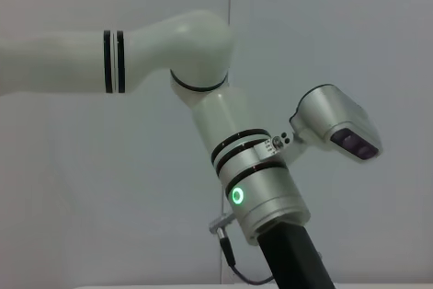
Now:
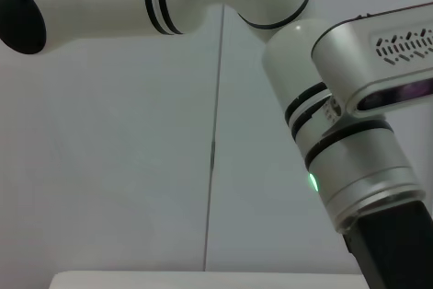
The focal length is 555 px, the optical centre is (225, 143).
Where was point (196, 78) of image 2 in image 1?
hidden
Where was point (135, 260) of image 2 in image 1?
[149, 274]
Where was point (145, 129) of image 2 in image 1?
[153, 141]
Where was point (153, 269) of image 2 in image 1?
[168, 282]
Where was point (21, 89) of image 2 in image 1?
[27, 107]
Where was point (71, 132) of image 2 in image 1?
[78, 147]
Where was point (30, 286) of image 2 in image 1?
out of view
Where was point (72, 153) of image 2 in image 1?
[80, 168]
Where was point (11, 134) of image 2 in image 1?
[19, 152]
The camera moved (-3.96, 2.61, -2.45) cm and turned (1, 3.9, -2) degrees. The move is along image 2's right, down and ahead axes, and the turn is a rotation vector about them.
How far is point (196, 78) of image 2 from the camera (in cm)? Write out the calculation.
In image 1: hidden, so can't triangulate
Depth by eye ≈ 79.6 cm
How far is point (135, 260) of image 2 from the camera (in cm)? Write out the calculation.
In image 1: (149, 274)
Lens distortion: small
Without the rotation = (149, 274) rotated by (-1, -3.9, 2) degrees = (105, 282)
Disparity in x = 105 - 135 = -30 px
Pixels from centre = 105 - 225 = -120 px
Depth = (focal length · move right - pixels from centre · move ahead) / disparity = (555 · (-3.96) - (-120) · (-2.45)) / (-30) = (-2197.8 - 294) / (-30) = -2491.8 / (-30) = 83.1 cm
